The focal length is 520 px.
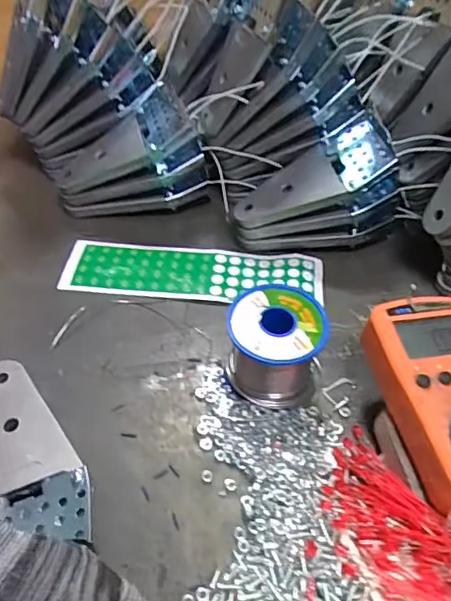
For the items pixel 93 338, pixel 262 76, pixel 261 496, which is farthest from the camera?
pixel 262 76

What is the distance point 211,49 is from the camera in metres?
0.553

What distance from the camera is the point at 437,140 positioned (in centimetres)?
43.0

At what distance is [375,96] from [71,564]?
0.456 m

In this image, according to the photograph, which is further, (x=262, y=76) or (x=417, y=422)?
(x=262, y=76)

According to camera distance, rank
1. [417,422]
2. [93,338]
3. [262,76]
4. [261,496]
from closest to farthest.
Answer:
[417,422] < [261,496] < [93,338] < [262,76]

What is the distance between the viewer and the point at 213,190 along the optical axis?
519 millimetres

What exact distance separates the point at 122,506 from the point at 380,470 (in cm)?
16.0

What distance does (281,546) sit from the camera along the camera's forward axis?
29.7 centimetres

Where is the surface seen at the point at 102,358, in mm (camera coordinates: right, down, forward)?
(-93, 44, 395)

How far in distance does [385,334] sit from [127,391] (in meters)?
0.184

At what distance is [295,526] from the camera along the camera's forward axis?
0.304 metres

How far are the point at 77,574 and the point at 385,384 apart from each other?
7.69 inches

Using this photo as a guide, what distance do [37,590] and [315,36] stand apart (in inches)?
17.41

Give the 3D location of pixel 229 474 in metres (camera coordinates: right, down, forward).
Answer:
(0.002, 0.112, 0.332)

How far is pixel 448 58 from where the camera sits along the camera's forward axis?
43.5cm

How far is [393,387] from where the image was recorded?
0.306 m

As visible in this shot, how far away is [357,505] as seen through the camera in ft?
1.005

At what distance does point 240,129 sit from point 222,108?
25 millimetres

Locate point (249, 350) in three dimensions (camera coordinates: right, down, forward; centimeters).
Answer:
(1.5, 3.1, 32.7)

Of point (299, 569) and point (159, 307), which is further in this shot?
point (159, 307)

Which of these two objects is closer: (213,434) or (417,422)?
(417,422)

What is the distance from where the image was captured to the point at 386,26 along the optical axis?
0.479m
